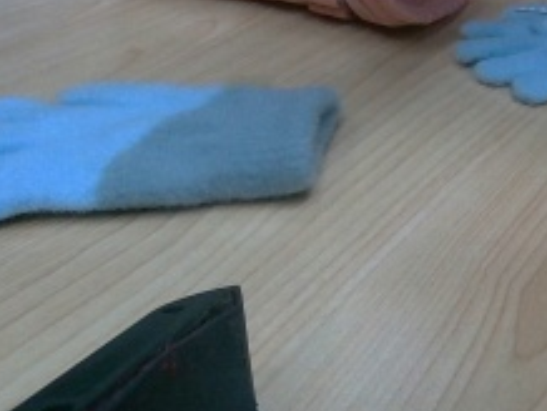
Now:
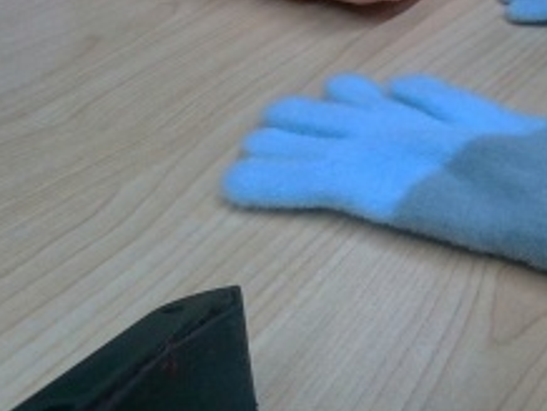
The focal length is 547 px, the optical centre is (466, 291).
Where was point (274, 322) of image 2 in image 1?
[304, 329]
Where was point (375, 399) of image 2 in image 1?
[401, 407]
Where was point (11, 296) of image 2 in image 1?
[53, 295]
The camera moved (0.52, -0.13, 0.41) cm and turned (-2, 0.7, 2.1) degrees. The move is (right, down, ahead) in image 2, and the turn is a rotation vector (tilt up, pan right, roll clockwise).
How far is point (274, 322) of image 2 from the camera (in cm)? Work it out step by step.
In image 1: (304, 329)
Lens distortion: small
Corrected for the turn = (304, 329) rotated by (2, -0.7, -2.1) degrees = (298, 316)
Disparity in x = 298 − 274 = 24 px
Pixels from centre = 298 − 466 = -168 px
Depth = (focal length × move right − pixels from centre × move ahead) ÷ disparity = (547 × 0.52 − (-168) × 0.41) ÷ 24 = (284.44 − (-68.88)) ÷ 24 = 353.32 ÷ 24 = 14.7 cm
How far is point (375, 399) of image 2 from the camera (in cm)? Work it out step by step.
In image 1: (401, 407)
Lens distortion: small
Corrected for the turn = (401, 407) rotated by (2, -0.7, -2.1) degrees = (399, 390)
Disparity in x = 399 − 375 = 24 px
Pixels from centre = 399 − 466 = -67 px
Depth = (focal length × move right − pixels from centre × move ahead) ÷ disparity = (547 × 0.52 − (-67) × 0.41) ÷ 24 = (284.44 − (-27.47)) ÷ 24 = 311.91 ÷ 24 = 13.0 cm
